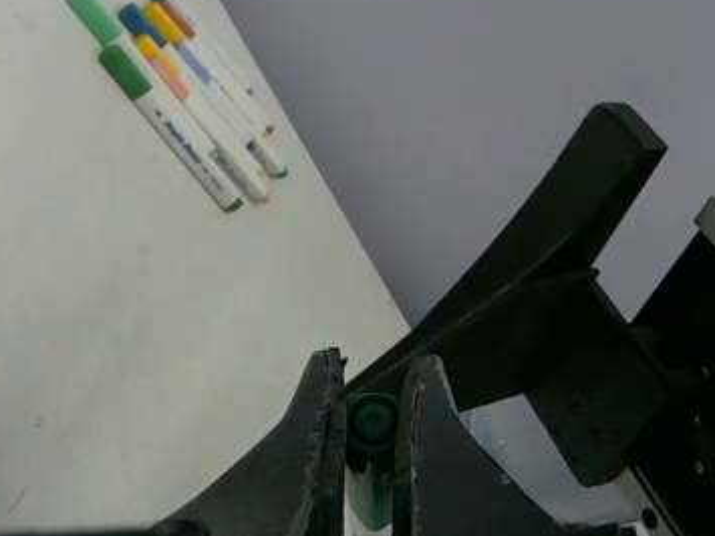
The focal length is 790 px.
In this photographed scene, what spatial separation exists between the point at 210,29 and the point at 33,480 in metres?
0.356

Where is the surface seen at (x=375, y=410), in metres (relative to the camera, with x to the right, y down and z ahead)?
(0.003, 0.020, 0.113)

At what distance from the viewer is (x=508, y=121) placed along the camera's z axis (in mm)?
653

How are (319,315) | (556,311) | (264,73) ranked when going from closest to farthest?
(556,311) → (319,315) → (264,73)

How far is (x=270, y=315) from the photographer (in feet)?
1.680

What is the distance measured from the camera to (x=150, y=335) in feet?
1.326

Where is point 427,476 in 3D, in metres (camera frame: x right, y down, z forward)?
(0.008, 0.023, 0.088)

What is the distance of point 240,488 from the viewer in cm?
8.8

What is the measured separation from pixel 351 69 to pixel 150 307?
32.2 cm

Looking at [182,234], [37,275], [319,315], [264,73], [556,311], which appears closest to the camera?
[556,311]

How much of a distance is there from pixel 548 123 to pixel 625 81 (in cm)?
7.1

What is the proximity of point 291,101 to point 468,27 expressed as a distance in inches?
6.47

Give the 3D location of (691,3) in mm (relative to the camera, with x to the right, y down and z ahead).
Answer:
(258, -205, 573)

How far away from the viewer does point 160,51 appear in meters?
0.479

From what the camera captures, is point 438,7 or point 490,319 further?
point 438,7

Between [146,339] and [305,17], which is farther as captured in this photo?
[305,17]

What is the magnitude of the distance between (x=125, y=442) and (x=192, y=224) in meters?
0.146

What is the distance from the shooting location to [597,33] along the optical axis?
600mm

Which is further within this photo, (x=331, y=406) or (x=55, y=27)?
(x=55, y=27)

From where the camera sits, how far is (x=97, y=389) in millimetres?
361

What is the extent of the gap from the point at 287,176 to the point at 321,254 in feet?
0.219

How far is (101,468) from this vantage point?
0.348 metres

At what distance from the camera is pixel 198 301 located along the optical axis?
450mm
